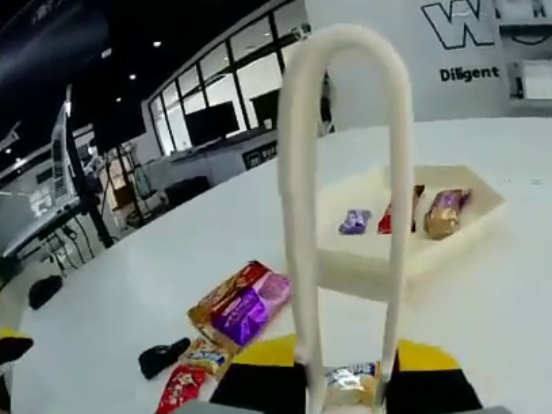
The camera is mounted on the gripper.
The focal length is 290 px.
how far away is pixel (540, 273) from the camera in this shot
Report lengths in m. about 0.13 m
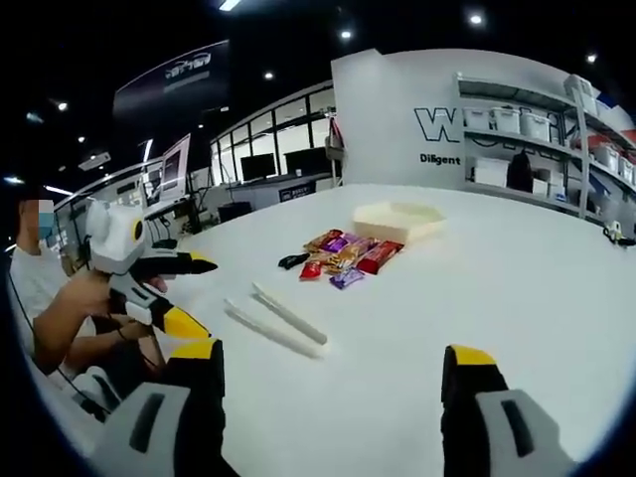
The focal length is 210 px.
how far away is pixel (383, 79) from the camera in this shot
Report lengths in m. about 1.98 m
